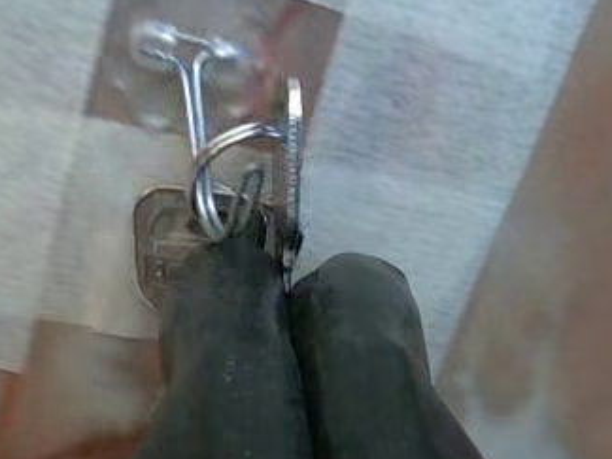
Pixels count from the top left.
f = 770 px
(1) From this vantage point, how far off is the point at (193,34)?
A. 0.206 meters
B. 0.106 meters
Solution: B. 0.106 meters
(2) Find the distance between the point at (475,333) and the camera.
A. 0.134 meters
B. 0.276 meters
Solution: A. 0.134 meters
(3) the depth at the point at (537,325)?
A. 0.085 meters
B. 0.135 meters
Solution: B. 0.135 meters
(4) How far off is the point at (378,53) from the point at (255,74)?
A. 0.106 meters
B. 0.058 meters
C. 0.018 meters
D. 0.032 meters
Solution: C. 0.018 meters
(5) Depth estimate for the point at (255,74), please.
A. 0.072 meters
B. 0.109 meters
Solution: B. 0.109 meters
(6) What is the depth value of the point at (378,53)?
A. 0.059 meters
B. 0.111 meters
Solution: B. 0.111 meters
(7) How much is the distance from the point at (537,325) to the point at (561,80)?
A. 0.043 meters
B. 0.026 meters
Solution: A. 0.043 meters
